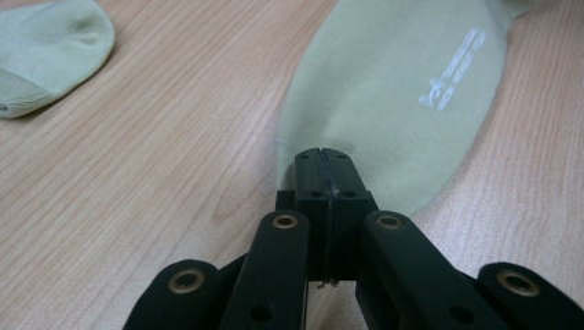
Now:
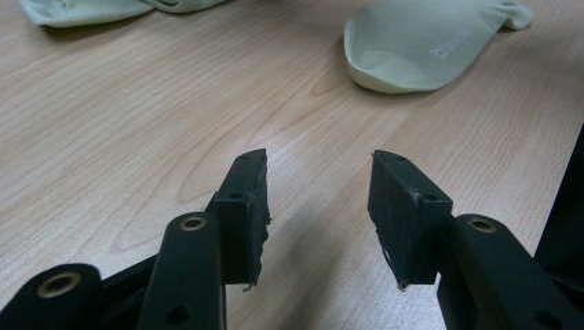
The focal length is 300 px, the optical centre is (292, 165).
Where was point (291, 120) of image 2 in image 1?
hidden
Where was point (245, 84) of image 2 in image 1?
[117, 224]
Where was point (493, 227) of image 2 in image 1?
on the gripper
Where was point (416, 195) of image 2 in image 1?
on the gripper
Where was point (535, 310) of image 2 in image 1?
on the gripper
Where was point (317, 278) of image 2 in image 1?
out of view
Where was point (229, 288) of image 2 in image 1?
on the gripper
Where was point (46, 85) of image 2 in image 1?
out of view
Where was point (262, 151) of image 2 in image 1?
on the gripper
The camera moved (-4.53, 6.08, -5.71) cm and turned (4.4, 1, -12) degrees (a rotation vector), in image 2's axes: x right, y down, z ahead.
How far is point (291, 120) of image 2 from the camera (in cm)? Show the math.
Same point in image 1: hidden, so can't triangulate
Depth by eye: about 15.4 cm
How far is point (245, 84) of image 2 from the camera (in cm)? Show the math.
Same point in image 1: (117, 224)
Lens distortion: small
Corrected for the turn = (117, 224) rotated by (-4.4, -1, 12) degrees = (96, 209)
Shift in x = 96 - 245 = -149 px
Pixels from centre = 96 - 292 = -196 px
Depth = (focal length * move right - pixels from centre * move ahead) / shift = (300 * (-4.53) - (-196) * (-5.71)) / (-149) = (-1359 - 1119.16) / (-149) = -2478.16 / (-149) = 16.6 cm
